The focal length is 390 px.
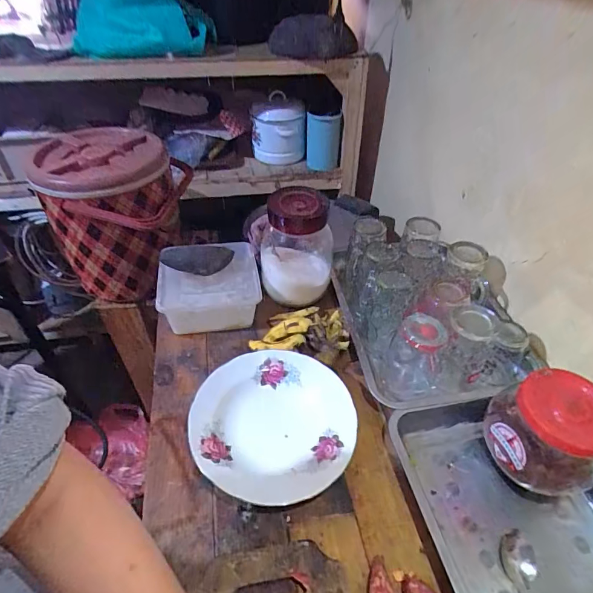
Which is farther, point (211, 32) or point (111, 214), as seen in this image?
point (211, 32)

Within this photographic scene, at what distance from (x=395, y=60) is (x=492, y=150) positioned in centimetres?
39.5

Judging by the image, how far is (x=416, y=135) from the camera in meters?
1.332

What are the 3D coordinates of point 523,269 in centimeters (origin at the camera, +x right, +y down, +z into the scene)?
(38.2, -4.5, 65.8)

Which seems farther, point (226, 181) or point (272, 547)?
point (226, 181)

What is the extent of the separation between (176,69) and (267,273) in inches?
20.05

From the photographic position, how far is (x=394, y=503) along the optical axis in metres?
0.504

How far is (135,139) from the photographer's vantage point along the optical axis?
806 millimetres

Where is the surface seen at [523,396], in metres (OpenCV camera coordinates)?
(0.278, 0.122, 0.478)

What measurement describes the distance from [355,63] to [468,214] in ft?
2.427

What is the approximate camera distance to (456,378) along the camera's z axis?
61.8 cm

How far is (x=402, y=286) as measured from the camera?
0.601 metres

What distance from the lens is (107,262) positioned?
82.5 cm

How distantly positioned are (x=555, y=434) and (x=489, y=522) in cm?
14.0

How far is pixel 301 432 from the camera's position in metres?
0.553

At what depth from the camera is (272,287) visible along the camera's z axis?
2.296 feet

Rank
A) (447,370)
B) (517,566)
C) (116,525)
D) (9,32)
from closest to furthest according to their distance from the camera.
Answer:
(116,525), (517,566), (447,370), (9,32)

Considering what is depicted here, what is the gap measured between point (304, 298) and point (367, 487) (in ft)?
1.065

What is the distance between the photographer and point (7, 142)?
3.140ft

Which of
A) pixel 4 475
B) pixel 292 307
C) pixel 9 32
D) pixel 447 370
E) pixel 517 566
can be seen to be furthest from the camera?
pixel 9 32

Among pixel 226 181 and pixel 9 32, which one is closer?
pixel 9 32

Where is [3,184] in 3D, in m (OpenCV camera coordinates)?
(-0.765, -0.292, 1.025)

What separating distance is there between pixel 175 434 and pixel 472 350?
1.493ft
